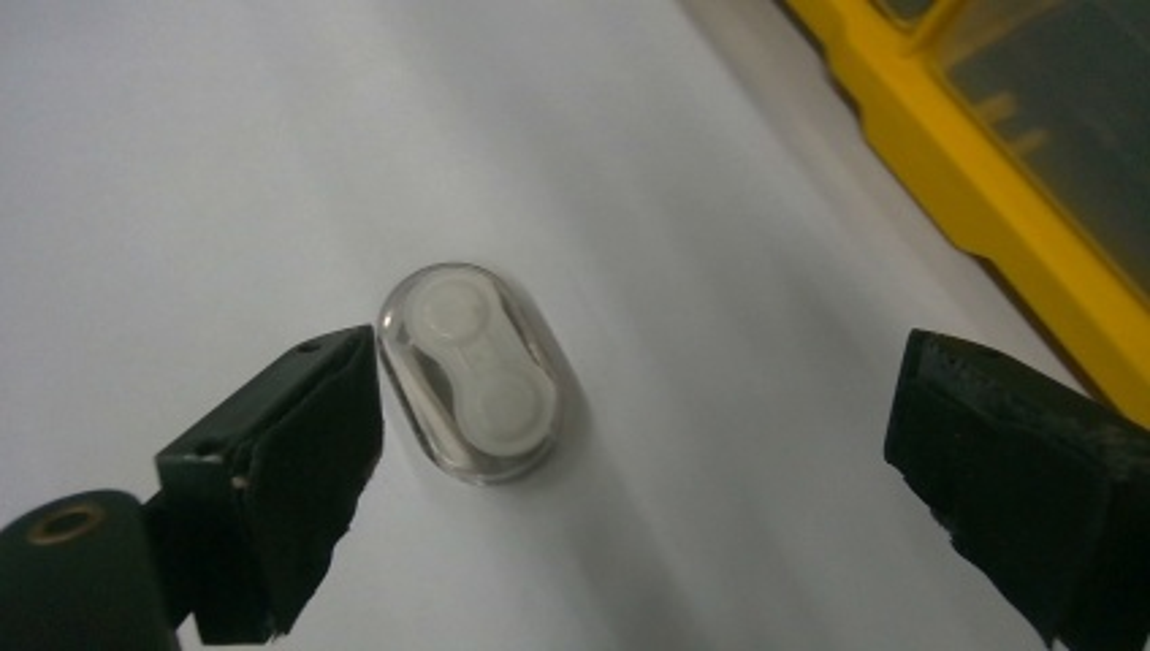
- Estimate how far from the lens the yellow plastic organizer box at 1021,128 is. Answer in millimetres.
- approximately 166mm
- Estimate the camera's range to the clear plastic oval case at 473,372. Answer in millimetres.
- approximately 162mm
